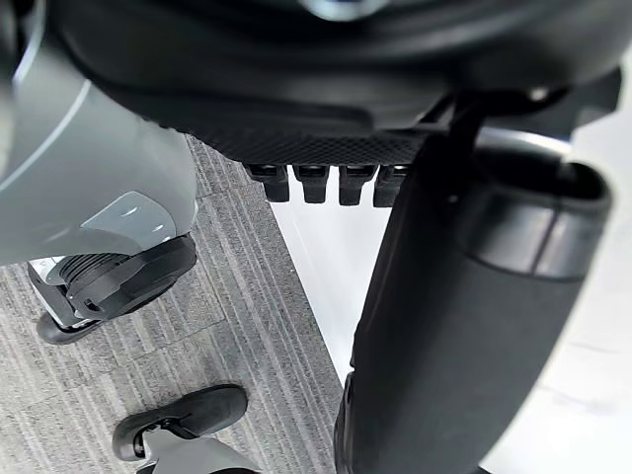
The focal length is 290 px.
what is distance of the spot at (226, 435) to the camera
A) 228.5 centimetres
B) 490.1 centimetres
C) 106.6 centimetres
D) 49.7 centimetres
D

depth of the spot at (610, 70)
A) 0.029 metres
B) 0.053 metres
B

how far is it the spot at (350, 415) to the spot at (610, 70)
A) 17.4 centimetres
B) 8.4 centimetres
B

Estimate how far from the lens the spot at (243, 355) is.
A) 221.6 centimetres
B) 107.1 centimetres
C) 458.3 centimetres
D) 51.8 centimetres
D

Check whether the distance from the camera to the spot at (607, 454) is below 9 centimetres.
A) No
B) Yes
A

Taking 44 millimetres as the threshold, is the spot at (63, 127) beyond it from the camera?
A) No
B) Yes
B

